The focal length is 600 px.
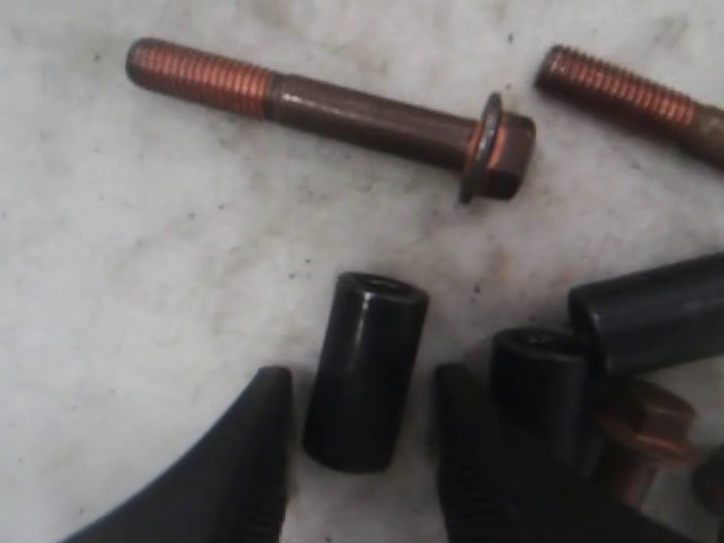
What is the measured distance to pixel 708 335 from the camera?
10.3cm

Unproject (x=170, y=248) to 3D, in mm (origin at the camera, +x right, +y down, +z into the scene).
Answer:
(-38, -5, 120)

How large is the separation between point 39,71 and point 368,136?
0.065m

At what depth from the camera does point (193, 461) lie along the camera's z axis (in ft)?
0.271

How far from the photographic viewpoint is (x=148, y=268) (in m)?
0.121

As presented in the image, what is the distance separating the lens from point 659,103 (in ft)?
0.338

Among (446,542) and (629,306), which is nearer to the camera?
(629,306)

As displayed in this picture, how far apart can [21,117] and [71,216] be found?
0.021 m

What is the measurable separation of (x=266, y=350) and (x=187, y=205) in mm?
33

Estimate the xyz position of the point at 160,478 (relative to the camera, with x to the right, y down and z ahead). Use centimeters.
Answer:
(-2.6, 2.6, 7.9)

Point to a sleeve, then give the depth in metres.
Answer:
[366, 370], 0.106 metres

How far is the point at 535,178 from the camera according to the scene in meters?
0.114

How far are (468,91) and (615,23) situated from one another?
29 mm

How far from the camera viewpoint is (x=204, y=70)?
0.105 metres

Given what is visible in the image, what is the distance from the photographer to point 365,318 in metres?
0.104

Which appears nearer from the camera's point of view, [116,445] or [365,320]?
[365,320]

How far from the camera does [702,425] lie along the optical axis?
121 mm
